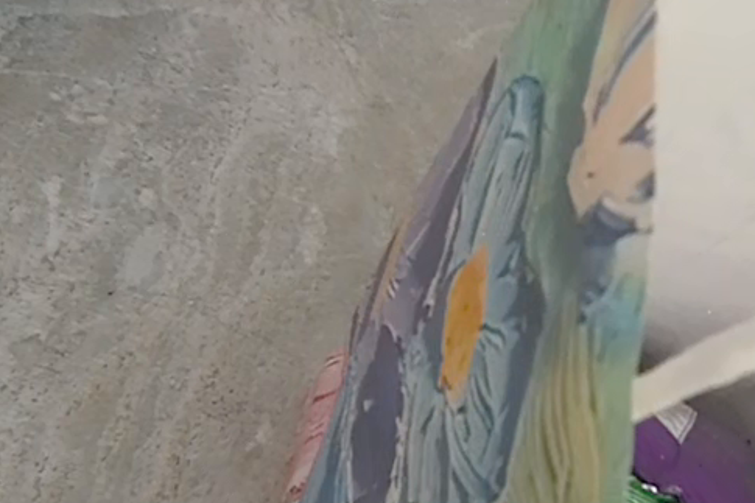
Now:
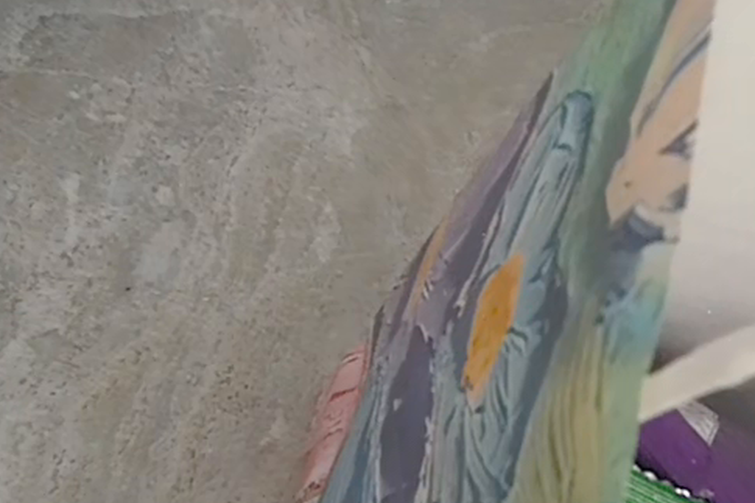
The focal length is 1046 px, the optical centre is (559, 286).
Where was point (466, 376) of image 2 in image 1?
[443, 375]
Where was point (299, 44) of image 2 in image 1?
[284, 43]
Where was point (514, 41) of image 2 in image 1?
[502, 38]
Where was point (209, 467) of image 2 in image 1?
[194, 473]
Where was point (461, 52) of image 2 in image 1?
[448, 49]
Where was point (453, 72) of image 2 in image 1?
[441, 70]
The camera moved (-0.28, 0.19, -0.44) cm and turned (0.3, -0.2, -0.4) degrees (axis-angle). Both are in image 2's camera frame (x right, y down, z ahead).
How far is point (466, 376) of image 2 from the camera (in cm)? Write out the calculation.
In image 1: (443, 375)
Lens distortion: small, but non-square pixels can throw off triangulation
Depth ~ 13.3 cm
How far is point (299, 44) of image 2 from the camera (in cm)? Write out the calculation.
In image 1: (284, 43)
Lens distortion: small, but non-square pixels can throw off triangulation
Depth ~ 39.8 cm
